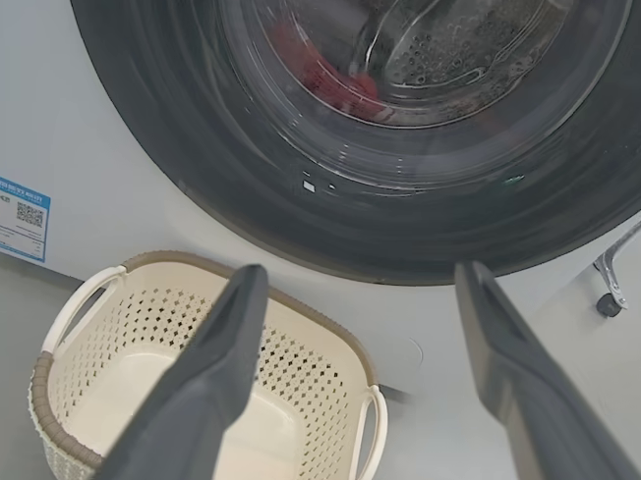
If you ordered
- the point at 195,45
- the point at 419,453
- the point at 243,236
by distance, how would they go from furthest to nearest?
the point at 419,453 > the point at 243,236 > the point at 195,45

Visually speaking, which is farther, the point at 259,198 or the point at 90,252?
the point at 90,252

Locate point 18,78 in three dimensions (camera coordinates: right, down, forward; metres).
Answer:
(-0.231, -0.124, 0.364)

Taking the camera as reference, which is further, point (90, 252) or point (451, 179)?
point (90, 252)

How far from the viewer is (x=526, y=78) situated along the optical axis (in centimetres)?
34.8

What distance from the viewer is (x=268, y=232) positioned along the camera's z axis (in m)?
0.392

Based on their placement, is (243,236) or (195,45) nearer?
(195,45)

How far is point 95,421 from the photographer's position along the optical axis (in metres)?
0.467

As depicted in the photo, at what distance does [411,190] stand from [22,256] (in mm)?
404

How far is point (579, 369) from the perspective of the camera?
2.864 feet

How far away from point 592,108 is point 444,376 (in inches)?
14.76

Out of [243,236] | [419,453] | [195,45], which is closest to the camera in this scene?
[195,45]

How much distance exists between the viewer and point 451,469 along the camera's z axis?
60.5cm

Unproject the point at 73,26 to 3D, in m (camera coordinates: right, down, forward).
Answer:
(-0.173, -0.149, 0.329)

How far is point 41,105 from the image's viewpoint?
378 mm

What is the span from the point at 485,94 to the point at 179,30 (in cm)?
23.6

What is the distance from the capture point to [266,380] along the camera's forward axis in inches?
21.05

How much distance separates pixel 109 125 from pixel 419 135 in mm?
254

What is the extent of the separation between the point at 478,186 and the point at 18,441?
443 millimetres

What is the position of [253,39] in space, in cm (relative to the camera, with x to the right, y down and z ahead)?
(-5.0, -14.9, 34.5)

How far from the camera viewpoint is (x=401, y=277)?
0.406 meters

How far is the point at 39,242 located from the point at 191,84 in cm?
27.3

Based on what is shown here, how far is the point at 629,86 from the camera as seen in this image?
299 mm
